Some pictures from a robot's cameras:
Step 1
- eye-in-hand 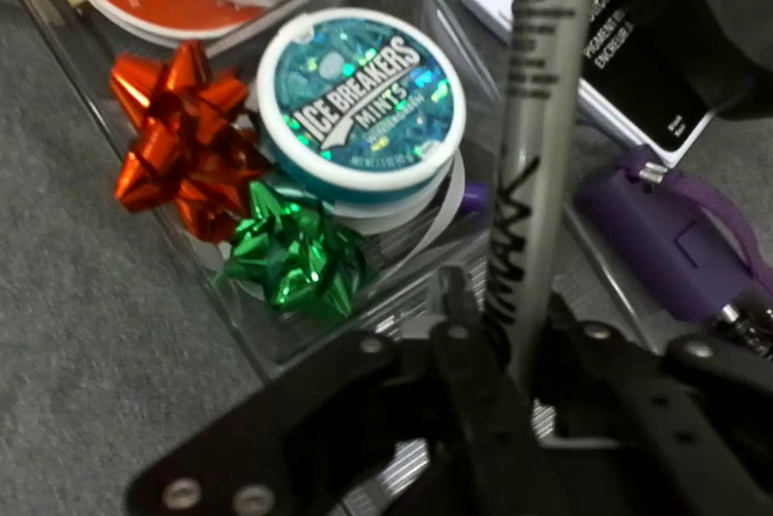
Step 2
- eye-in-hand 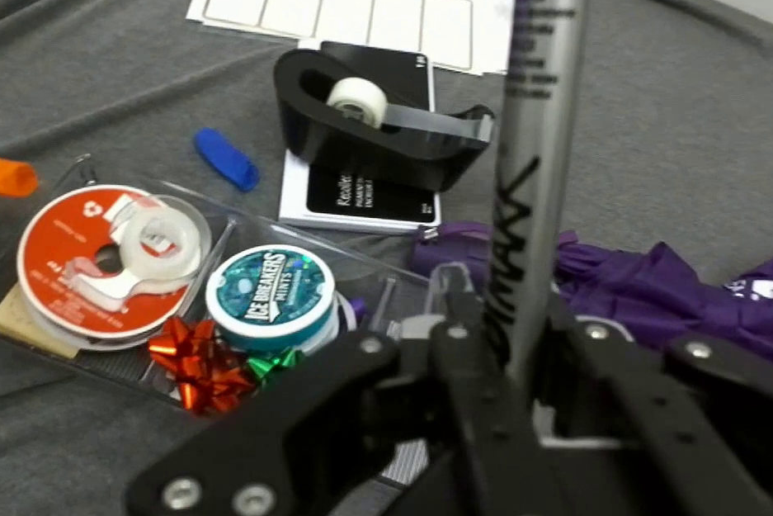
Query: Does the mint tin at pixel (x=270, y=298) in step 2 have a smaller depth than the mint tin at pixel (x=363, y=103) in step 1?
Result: Nope
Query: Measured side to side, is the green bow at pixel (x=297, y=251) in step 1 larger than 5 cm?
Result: Nope
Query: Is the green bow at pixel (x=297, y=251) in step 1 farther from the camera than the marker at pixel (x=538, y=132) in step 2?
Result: Yep
